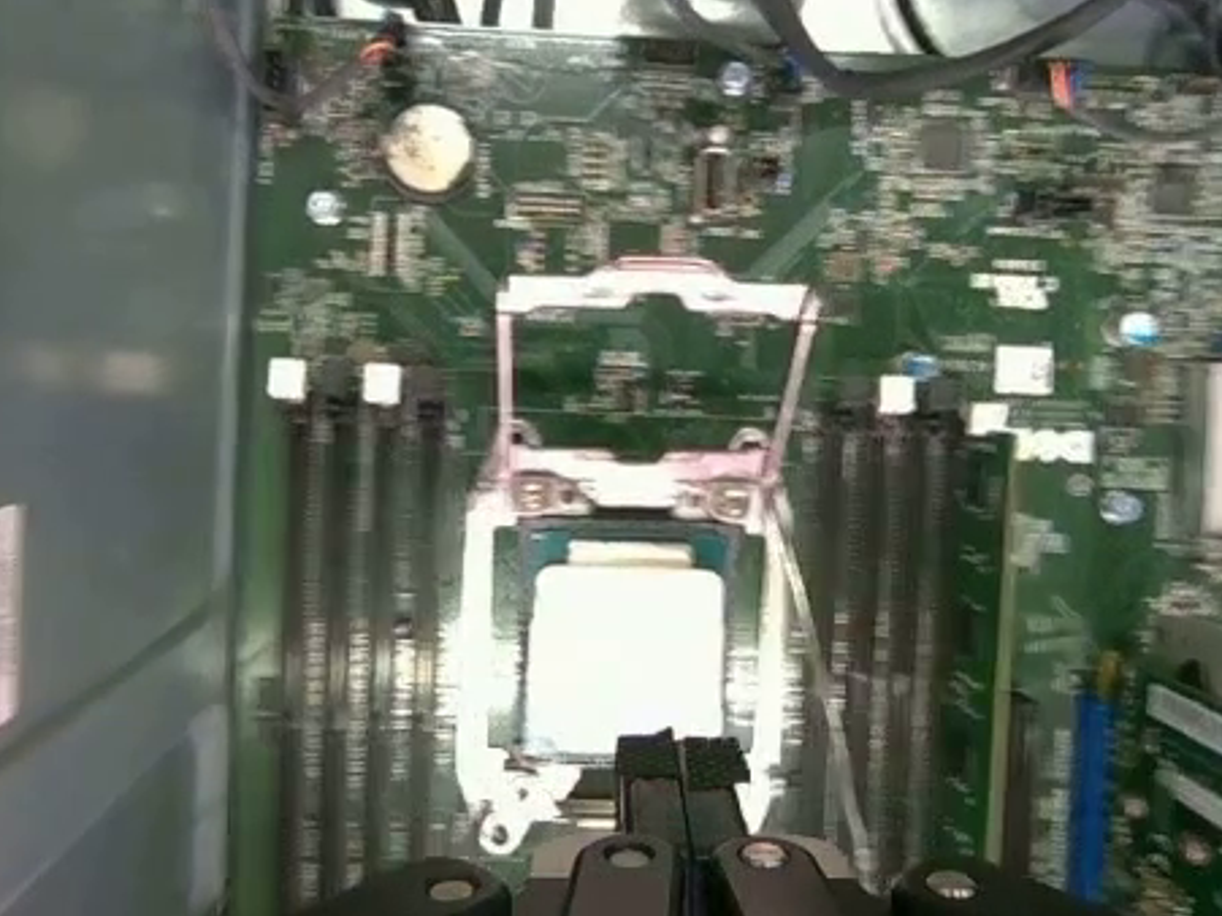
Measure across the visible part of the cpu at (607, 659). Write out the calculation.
Physical span ≈ 4.6 cm
Opposite edges: (529, 659), (724, 659)
Apparent span = 724 - 529 = 195 px
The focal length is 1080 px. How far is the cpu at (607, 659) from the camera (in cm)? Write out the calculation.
Depth = focal length × physical span / apparent span = 1080 × 4.6 / 195 = 25.5 cm
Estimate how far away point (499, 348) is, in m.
0.25
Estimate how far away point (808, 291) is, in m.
0.26
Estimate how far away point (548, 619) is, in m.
0.25
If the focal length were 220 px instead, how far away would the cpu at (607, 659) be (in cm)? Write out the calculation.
Depth = focal length × physical span / apparent span = 220 × 4.6 / 195 = 5.2 cm
